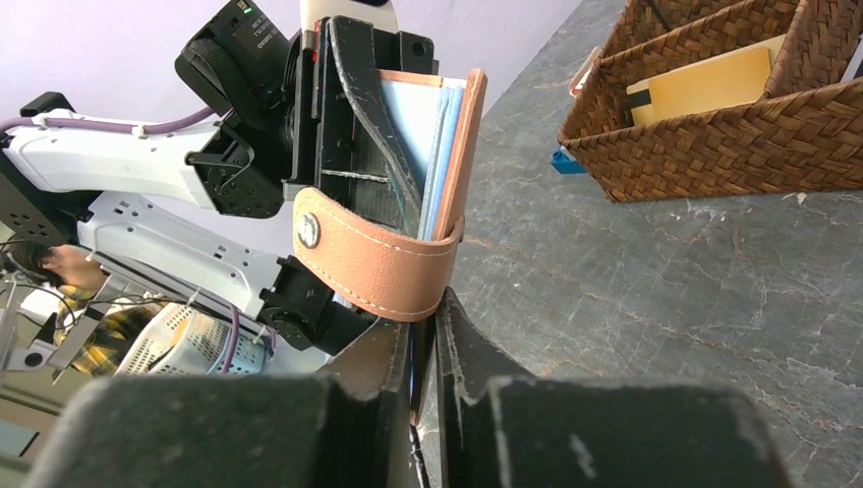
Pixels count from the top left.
Give me the side offset to the tan cover @ (385, 268), measured from the fingertips.
-> Left: 0.4 in.
How far off is the tan cover @ (385, 268) from whoever took this picture?
[A] 1.8 in
[B] 2.8 in
[C] 1.2 in
[D] 4.3 in
-> [D] 4.3 in
